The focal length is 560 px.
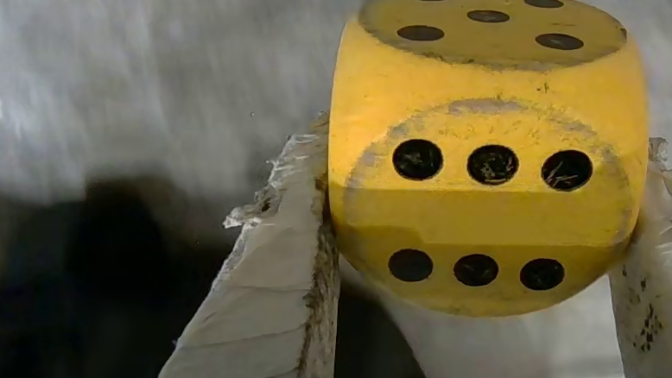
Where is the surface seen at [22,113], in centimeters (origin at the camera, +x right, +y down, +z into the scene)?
(-25.1, -6.2, 48.8)

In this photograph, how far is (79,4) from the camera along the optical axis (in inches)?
16.69

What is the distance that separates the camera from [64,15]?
0.431 metres

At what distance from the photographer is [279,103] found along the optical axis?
17.57 inches

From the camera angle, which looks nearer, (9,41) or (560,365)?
(9,41)

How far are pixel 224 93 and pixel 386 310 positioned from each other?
0.270 meters

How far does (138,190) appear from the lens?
1.702 ft

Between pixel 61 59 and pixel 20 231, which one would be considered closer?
pixel 61 59

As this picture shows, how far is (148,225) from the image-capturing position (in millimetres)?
542

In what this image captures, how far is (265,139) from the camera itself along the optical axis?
1.536ft

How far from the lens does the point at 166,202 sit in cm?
52.2

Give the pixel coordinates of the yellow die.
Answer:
(484,150)

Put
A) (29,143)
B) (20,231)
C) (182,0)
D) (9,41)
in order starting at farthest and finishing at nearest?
1. (20,231)
2. (29,143)
3. (9,41)
4. (182,0)

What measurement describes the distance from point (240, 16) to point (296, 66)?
0.173ft

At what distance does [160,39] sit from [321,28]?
0.121 meters

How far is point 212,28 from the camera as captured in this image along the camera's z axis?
1.373 ft

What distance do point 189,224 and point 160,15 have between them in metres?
0.195

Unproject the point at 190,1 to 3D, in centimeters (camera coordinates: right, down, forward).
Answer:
(-10.2, -13.4, 40.9)
